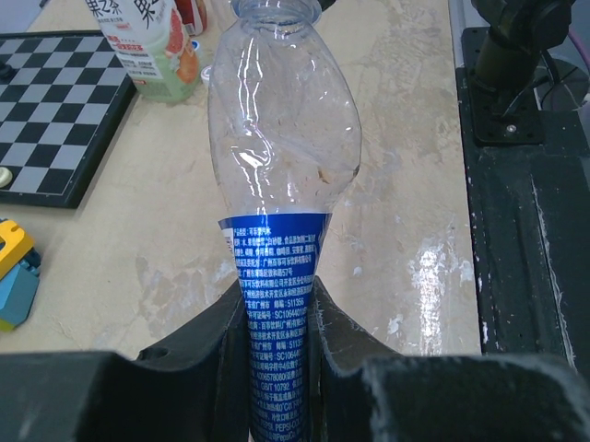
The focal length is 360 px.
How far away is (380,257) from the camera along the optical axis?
13.71 inches

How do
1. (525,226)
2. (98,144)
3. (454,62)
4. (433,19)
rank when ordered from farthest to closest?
1. (433,19)
2. (454,62)
3. (98,144)
4. (525,226)

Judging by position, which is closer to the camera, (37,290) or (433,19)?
(37,290)

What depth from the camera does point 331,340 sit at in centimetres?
8.2

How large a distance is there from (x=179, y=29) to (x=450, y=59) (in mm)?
348

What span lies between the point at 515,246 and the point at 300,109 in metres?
0.308

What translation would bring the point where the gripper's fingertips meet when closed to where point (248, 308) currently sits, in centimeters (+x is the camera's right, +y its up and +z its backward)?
(-0.7, 0.0, 4.4)

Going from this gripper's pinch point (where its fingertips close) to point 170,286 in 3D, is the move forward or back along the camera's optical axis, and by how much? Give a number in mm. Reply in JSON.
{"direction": "forward", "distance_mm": 209}

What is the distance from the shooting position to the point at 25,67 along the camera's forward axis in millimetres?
530

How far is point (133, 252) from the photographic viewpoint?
1.249 feet

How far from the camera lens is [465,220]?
14.06 inches

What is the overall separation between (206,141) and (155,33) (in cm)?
13.0

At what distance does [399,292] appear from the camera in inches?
12.97

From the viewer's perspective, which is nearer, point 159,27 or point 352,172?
point 352,172

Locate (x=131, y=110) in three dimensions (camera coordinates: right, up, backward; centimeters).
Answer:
(-23.2, 15.5, -48.8)

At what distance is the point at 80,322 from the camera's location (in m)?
0.349

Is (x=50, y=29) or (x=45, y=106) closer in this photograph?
(x=45, y=106)

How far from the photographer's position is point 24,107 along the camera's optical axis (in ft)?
1.587

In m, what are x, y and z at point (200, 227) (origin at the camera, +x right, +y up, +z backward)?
(-0.108, -0.004, -0.386)

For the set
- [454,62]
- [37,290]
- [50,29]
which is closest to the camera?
[37,290]

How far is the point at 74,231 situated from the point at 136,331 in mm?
150

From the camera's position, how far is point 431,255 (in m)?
0.343

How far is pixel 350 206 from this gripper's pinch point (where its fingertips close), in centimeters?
24.2

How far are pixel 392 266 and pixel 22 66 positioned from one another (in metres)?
0.605

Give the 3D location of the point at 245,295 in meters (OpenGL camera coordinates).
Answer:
(-0.016, -0.021, -0.104)

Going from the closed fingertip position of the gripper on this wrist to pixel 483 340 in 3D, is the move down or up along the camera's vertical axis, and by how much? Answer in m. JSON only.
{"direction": "down", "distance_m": 0.074}

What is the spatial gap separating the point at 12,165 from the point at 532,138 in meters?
0.603
